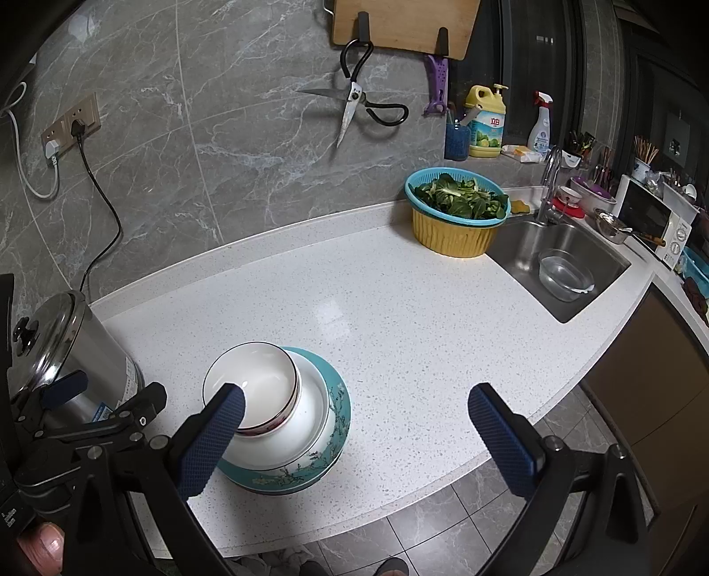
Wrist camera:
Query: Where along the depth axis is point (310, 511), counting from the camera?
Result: It's about 25.4 centimetres away.
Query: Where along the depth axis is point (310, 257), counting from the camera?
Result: It's about 56.1 centimetres away.
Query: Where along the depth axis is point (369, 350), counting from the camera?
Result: It's about 41.0 centimetres away.
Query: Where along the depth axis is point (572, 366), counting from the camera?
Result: It's about 37.0 centimetres away.
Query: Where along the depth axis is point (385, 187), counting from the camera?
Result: It's about 61.8 centimetres away.
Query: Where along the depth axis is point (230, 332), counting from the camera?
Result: It's about 43.5 centimetres away.
